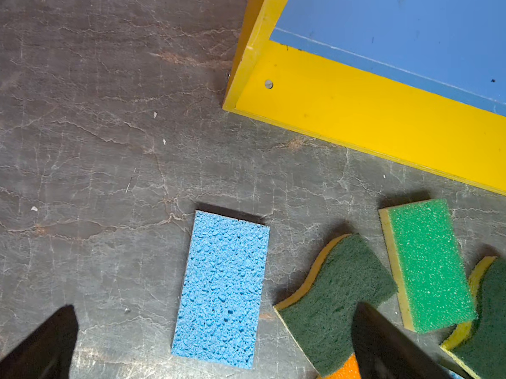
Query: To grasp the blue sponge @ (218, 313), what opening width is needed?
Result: about 7.4 centimeters
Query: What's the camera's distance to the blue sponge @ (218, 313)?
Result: about 26.5 centimeters
